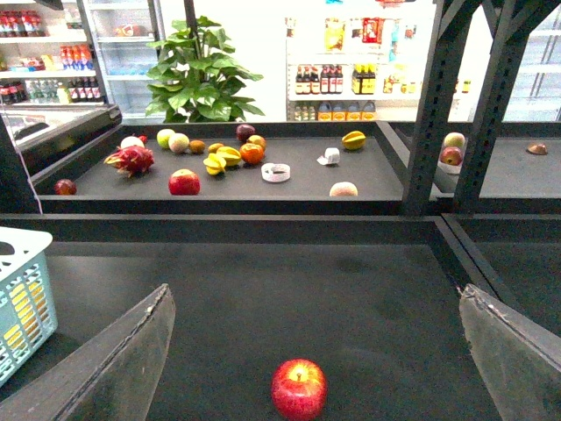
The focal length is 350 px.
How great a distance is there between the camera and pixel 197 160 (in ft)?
4.339

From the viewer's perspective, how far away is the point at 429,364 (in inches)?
22.05

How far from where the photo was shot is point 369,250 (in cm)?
81.6

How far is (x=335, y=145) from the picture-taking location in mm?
1434

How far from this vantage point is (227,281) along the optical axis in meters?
0.738

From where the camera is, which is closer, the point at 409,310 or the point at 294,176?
the point at 409,310

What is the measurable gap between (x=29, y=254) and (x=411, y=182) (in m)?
0.744

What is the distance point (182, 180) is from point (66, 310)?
18.78 inches

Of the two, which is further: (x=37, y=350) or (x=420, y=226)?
(x=420, y=226)

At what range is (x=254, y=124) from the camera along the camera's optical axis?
1.532 meters

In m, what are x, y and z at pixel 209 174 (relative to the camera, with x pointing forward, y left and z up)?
(1.210, 0.247, 0.137)

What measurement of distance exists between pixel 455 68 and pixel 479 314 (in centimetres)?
71.0

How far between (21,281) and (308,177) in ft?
2.772

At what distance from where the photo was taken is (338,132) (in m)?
1.531

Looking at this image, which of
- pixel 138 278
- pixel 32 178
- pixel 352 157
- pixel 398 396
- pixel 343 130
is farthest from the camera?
pixel 343 130

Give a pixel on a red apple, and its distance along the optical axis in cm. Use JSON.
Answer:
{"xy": [298, 388], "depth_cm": 45.8}

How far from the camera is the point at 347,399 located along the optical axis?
0.509m

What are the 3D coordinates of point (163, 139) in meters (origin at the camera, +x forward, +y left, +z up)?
(1.435, 0.485, 0.311)
